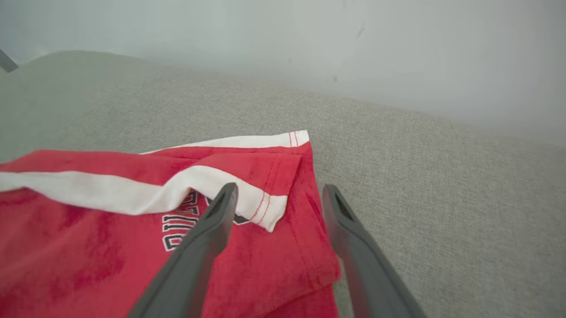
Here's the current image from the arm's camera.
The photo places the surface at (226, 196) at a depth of 9.4 cm.
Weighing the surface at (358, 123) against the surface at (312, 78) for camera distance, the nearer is the surface at (358, 123).
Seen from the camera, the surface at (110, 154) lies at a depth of 14.4 cm.
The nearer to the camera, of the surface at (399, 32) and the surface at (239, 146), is the surface at (239, 146).
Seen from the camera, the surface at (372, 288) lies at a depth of 6.2 cm.
